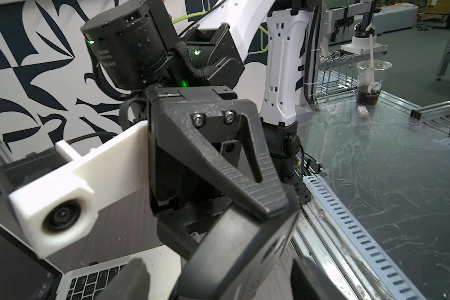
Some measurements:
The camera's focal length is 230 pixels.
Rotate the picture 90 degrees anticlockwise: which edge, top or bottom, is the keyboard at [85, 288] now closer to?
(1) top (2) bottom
(2)
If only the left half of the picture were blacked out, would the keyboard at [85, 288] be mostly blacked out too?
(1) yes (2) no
(1)
